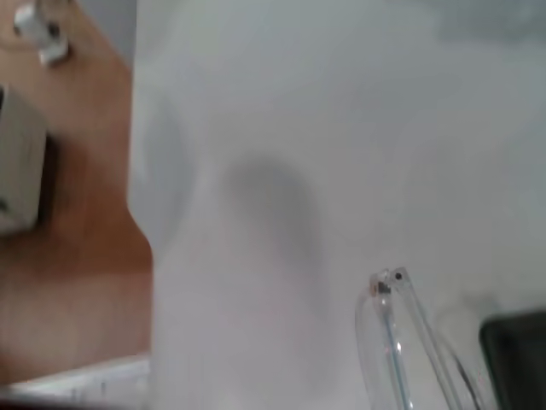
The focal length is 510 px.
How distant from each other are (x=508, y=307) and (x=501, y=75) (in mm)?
173

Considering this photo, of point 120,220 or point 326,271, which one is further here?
point 120,220

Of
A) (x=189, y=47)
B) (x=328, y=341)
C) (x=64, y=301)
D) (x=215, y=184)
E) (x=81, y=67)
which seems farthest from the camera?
(x=81, y=67)

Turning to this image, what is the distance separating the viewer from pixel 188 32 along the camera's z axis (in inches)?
19.34

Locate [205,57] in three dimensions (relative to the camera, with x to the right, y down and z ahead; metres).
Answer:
(-0.067, -0.135, 0.471)

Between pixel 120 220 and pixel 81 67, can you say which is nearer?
pixel 120 220

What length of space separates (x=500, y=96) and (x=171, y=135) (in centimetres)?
25.9

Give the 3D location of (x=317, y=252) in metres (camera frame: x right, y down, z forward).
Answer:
(0.027, 0.032, 0.356)

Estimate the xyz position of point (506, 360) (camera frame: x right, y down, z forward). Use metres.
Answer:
(0.127, 0.086, 0.291)

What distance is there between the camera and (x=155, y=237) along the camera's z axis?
396mm

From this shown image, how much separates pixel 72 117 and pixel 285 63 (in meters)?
1.17

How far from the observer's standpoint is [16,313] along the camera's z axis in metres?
1.20

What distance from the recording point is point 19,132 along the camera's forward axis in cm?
125.4

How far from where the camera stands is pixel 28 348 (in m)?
1.15

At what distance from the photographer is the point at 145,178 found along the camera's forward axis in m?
0.42

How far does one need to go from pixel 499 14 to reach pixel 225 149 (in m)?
0.24

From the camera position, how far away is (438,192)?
351mm

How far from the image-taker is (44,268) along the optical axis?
1.24 meters

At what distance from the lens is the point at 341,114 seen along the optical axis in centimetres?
40.4

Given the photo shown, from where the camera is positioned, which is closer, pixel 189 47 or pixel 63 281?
pixel 189 47

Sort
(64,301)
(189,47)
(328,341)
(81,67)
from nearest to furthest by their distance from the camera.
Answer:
1. (328,341)
2. (189,47)
3. (64,301)
4. (81,67)

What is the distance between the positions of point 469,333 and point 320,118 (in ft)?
0.63

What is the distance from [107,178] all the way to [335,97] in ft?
3.37
